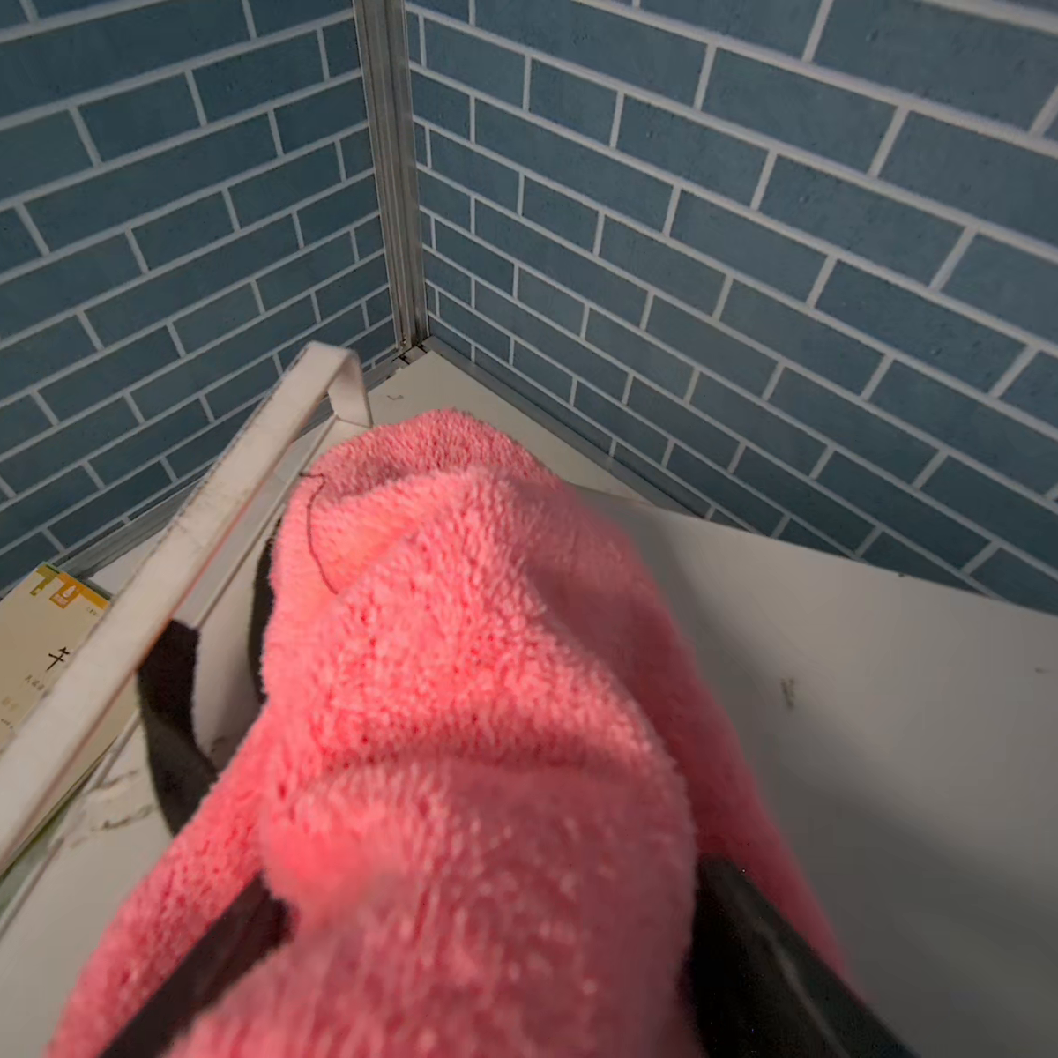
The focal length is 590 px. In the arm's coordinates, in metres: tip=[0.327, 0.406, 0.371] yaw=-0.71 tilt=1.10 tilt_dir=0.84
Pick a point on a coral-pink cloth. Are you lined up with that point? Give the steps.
Coral-pink cloth: at (461, 865)
Where the gripper would land if lowered vertically: (481, 886)
Gap right in the image ≈ -0.003 m
Gap up in the image ≈ -0.004 m
Image right, in the arm's axes = (cos(yaw), sin(yaw)) = (cos(-0.71), sin(-0.71)) = (0.758, -0.652)
Image up, in the arm's axes = (-sin(yaw), cos(yaw)) = (0.652, 0.758)
Move = gap right × image right + gap up × image up = -0.003 × (0.758, -0.652) + (-0.004) × (0.652, 0.758) = (-0.005, -0.001) m
Goal = tip + move = (0.327, 0.406) + (-0.005, -0.001) = (0.322, 0.405) m
Distance to move = √((-0.005)² + (-0.001)²) = 0.005 m
Lined up (within 0.02 m)? 0.005 < 0.02, so yes
